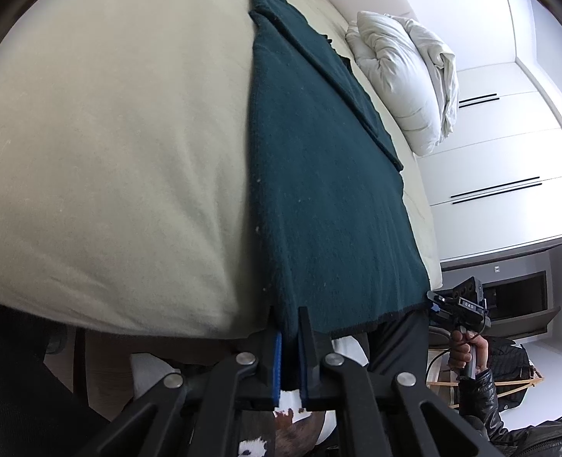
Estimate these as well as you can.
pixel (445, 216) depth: 1669 millimeters
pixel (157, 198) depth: 92 millimeters
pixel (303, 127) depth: 196 millimeters
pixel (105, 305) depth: 68 millimeters
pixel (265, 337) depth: 93 millimeters
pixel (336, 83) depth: 292 millimeters
